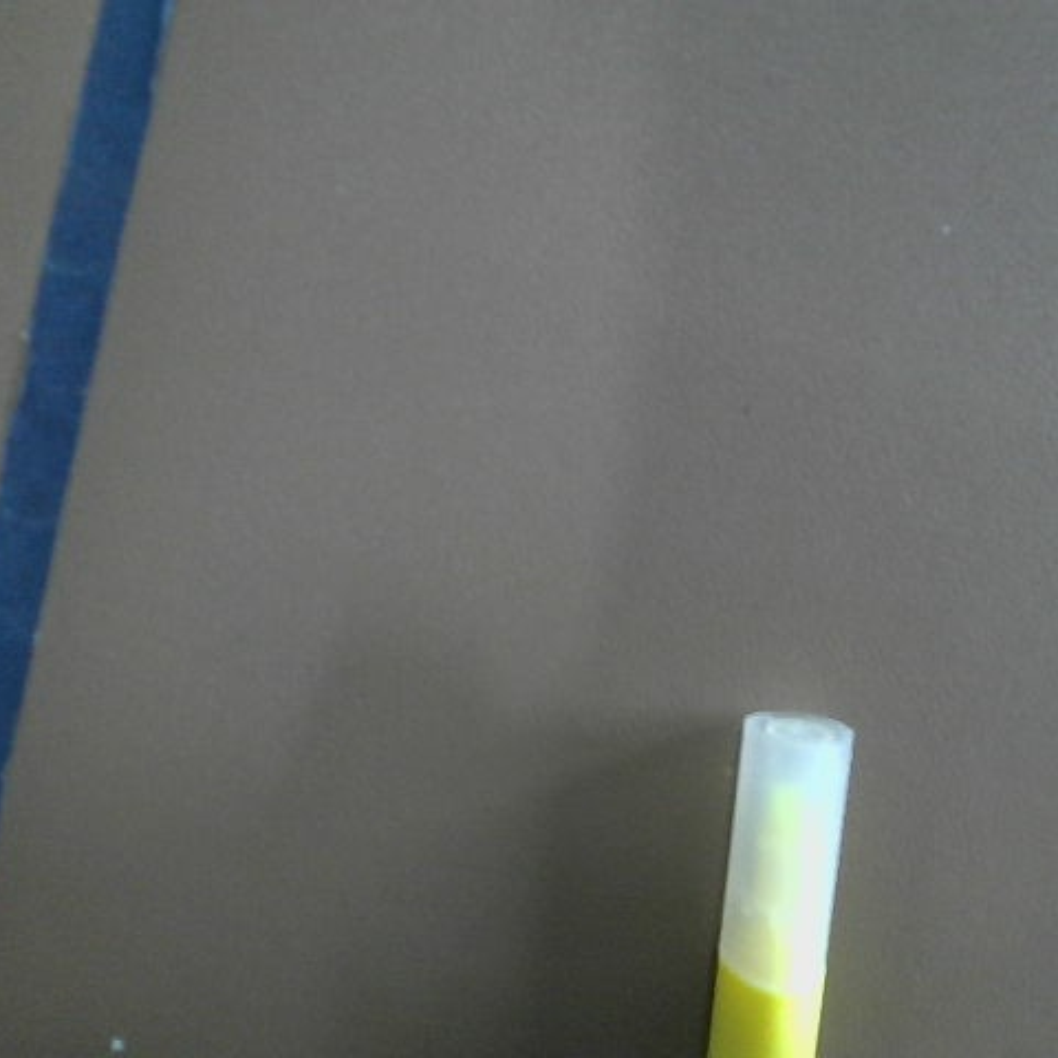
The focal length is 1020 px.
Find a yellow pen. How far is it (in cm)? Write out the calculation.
Position in the image: (785, 882)
Edges: (726, 883), (833, 895)
Size in the image = √((833 - 726)² + (895 - 883)²) = 108 px
Physical size ≈ 1.5 cm
Depth = focal length · physical size / size in the image = 1020 · 1.5 / 108 = 14.2 cm
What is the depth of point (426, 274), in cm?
14.3
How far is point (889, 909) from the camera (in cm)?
15.4
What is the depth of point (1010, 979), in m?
0.155
